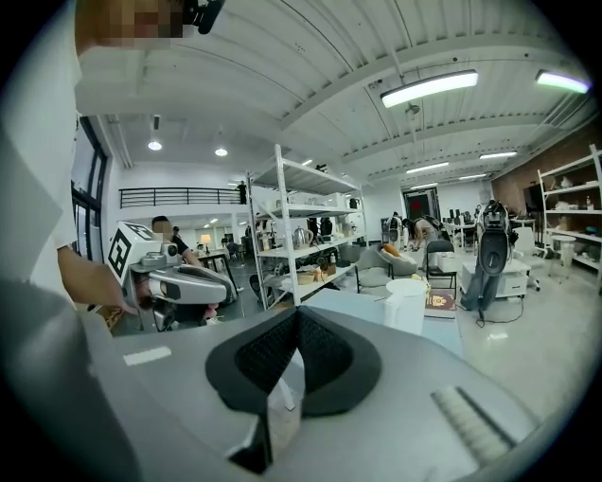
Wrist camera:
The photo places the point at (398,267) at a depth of 2.65 m.
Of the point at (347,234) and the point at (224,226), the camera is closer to the point at (347,234).
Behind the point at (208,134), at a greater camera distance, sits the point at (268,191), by 2.73 m.
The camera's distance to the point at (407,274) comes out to 2.60 m.
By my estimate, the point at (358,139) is 2.44 m from the camera.
